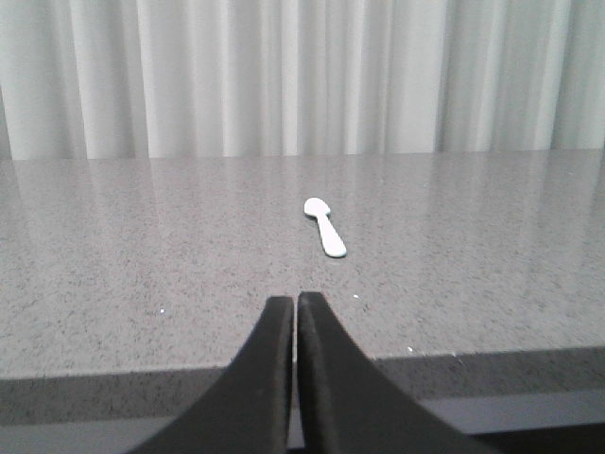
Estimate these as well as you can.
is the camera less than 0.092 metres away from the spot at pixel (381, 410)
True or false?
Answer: true
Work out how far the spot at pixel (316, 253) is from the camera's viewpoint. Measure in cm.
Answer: 47.8 centimetres
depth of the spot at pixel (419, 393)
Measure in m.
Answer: 0.327 metres
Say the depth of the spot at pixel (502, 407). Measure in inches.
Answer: 13.9 inches
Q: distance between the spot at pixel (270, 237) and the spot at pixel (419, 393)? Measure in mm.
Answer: 238 millimetres
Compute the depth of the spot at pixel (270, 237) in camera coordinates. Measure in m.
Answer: 0.515 metres
